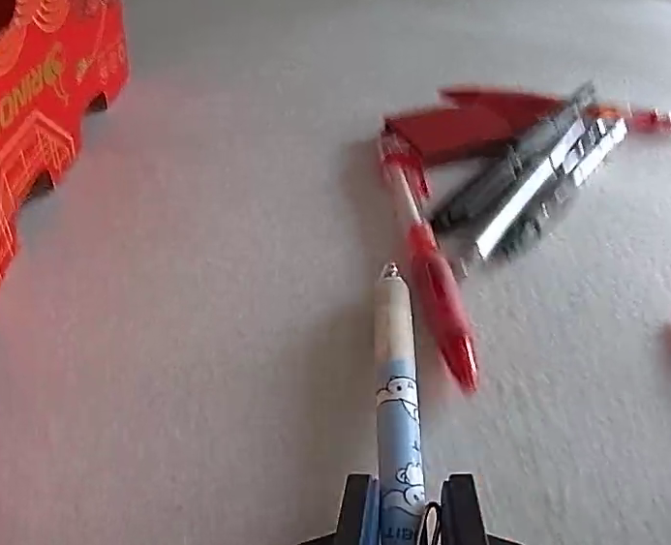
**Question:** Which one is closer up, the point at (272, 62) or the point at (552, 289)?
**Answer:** the point at (552, 289)

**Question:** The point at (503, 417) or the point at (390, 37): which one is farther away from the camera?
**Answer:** the point at (390, 37)

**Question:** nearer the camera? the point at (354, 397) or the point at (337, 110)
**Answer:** the point at (354, 397)

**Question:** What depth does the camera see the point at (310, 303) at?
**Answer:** 7.1 inches

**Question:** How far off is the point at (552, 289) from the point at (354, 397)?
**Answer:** 3.1 inches

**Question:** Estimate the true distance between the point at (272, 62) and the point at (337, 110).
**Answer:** 3.1 inches

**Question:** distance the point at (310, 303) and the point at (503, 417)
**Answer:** 2.7 inches

